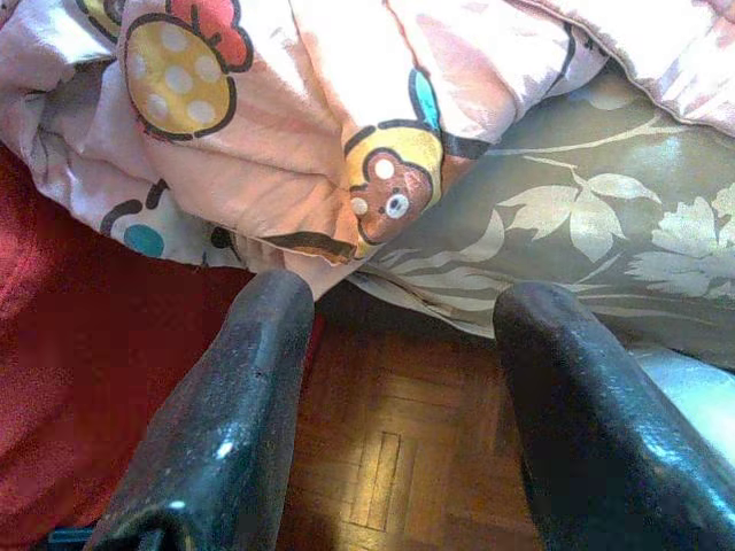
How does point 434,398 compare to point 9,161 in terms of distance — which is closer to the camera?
point 9,161

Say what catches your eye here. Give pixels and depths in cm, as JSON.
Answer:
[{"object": "wooden floor", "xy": [391, 460], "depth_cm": 62.7}]

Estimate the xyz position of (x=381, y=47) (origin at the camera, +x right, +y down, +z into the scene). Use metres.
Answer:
(0.007, -0.115, 0.230)

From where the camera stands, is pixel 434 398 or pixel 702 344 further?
pixel 434 398

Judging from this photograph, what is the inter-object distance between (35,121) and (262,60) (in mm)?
172

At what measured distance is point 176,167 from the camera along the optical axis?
27.1cm

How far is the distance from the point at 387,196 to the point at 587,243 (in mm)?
145

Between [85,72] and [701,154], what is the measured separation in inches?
14.82

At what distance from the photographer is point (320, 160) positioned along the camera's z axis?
0.255 metres

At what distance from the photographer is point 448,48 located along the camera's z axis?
0.230 meters

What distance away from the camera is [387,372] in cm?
66.4

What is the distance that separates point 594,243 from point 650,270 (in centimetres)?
4.5

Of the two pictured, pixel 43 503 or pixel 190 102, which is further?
pixel 43 503

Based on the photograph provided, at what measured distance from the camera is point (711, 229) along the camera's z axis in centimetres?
26.8

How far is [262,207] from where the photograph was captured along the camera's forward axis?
27.2cm

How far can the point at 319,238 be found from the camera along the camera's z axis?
0.888ft

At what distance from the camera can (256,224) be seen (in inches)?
10.89

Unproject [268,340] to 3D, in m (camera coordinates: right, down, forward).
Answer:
(-0.015, 0.010, 0.071)
